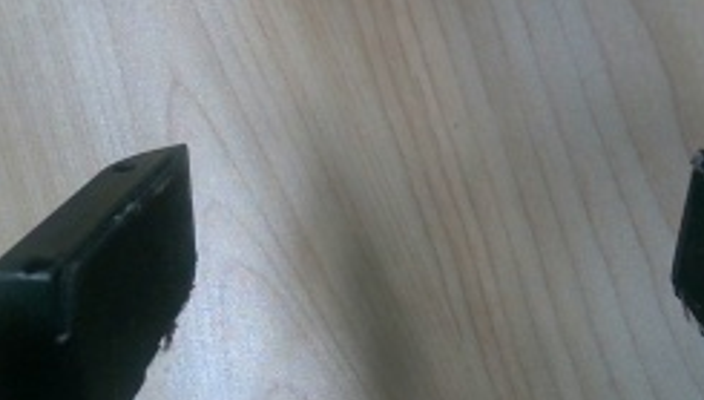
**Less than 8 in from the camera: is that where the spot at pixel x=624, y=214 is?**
Yes

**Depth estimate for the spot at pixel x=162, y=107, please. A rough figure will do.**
6 in

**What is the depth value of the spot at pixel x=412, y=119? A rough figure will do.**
6 in

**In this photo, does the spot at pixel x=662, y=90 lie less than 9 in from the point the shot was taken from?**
Yes

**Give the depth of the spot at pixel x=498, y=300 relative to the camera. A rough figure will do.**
6 in

